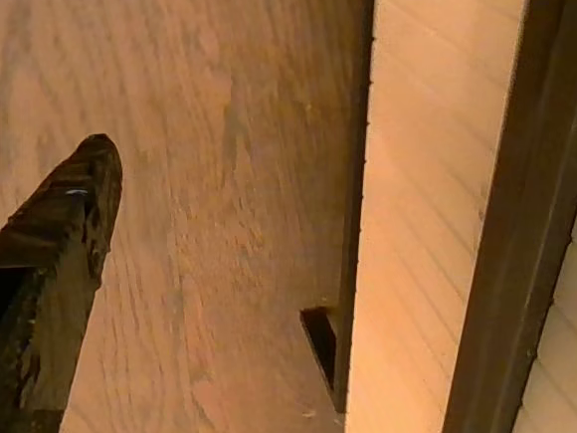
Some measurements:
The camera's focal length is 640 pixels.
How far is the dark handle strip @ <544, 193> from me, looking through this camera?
Roughly 160 millimeters from the viewpoint.
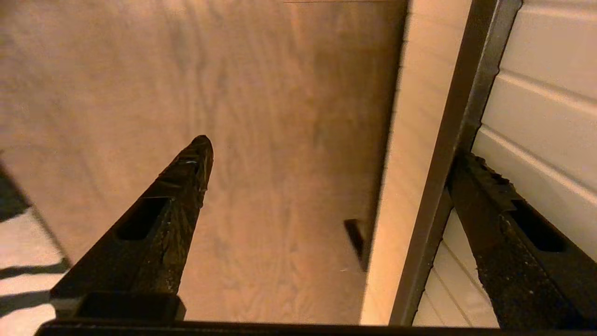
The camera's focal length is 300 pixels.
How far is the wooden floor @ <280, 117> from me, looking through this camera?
Roughly 381 millimeters from the viewpoint.
